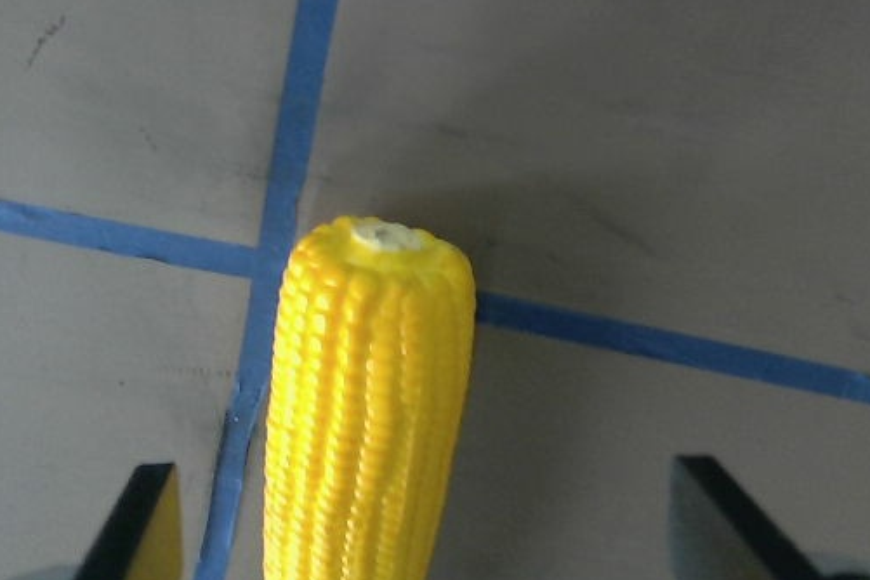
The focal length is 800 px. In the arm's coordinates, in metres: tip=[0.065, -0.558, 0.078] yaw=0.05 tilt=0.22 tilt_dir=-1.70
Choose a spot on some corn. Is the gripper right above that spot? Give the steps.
Corn: pixel (375, 313)
Going straight down, the gripper lands at: (412, 381)
Error right in the image ≈ -0.009 m
Error up in the image ≈ 0.016 m
Image right, in the arm's axes = (cos(yaw), sin(yaw)) = (cos(0.05), sin(0.05)) = (0.999, 0.050)
Image up, in the arm's axes = (-sin(yaw), cos(yaw)) = (-0.050, 0.999)
Move = error right * image right + error up * image up = -0.009 * (0.999, 0.050) + 0.016 * (-0.050, 0.999) = (-0.010, 0.016) m
Goal = tip + move = (0.065, -0.558) + (-0.010, 0.016) = (0.055, -0.542) m
Length of the move = sqrt((-0.010)^2 + 0.016^2) = 0.019 m
Lined up (within 0.02 m)? 0.019 < 0.02, so yes
